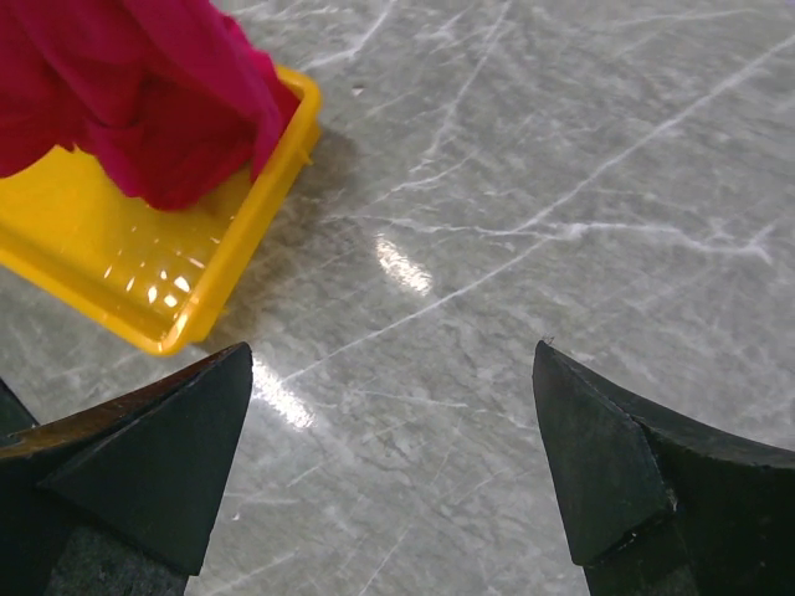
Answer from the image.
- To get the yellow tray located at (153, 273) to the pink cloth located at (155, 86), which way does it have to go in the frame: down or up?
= up
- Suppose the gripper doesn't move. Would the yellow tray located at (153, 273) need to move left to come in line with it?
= No
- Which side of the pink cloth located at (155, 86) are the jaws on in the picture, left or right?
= right
